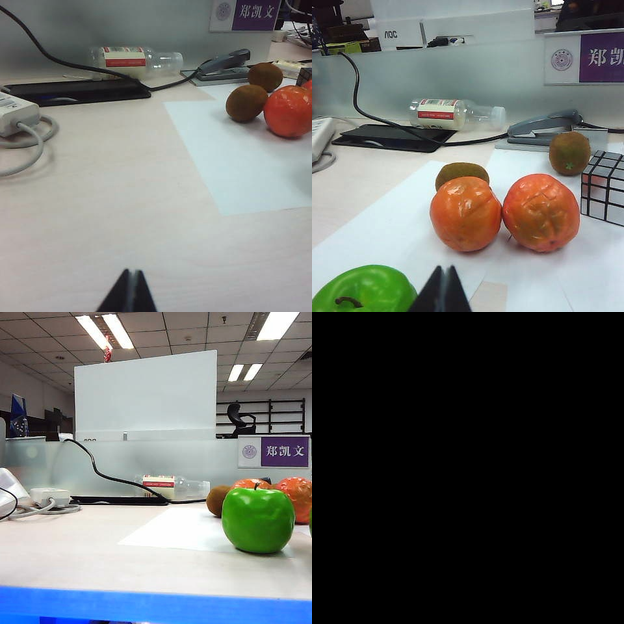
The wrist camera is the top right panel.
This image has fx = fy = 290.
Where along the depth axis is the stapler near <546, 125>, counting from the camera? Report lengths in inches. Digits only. 19.5
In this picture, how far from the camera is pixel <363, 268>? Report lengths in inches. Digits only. 8.9
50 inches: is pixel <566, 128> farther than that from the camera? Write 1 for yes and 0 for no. 0
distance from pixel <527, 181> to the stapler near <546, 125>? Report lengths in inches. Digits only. 9.0
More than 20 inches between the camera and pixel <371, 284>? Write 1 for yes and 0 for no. 0
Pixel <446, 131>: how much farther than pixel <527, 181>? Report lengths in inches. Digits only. 12.6
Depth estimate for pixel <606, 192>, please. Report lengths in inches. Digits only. 12.4
